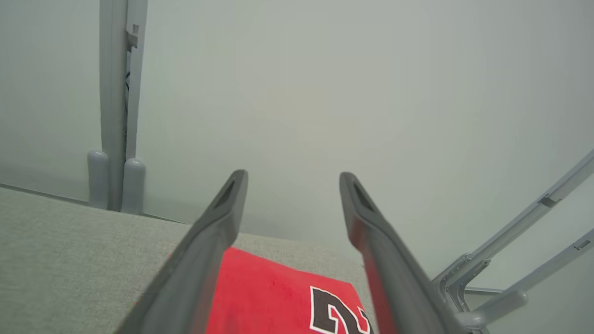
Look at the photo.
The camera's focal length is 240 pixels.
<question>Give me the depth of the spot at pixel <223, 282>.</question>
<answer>roughly 8.2in</answer>
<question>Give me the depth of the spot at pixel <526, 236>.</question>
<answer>roughly 27.6in</answer>
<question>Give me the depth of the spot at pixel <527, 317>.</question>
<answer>roughly 23.9in</answer>
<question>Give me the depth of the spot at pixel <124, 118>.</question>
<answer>roughly 17.2in</answer>
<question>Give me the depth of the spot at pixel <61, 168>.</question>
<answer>roughly 18.2in</answer>
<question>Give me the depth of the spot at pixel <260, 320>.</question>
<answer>roughly 7.7in</answer>
